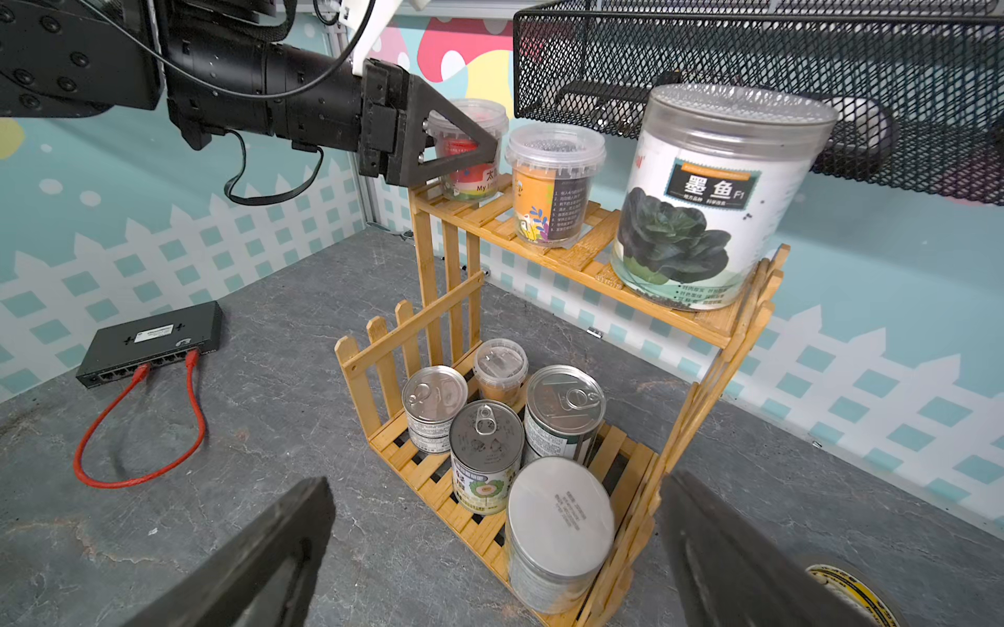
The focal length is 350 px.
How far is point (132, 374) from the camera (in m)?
0.516
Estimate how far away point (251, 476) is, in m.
0.416
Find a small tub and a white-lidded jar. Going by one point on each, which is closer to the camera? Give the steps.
Small tub: pixel (556, 155), depth ≈ 22.2 cm
White-lidded jar: pixel (730, 144), depth ≈ 16.0 cm
Comparison: 16.0 < 22.2
Closer: white-lidded jar
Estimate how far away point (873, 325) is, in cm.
41.3
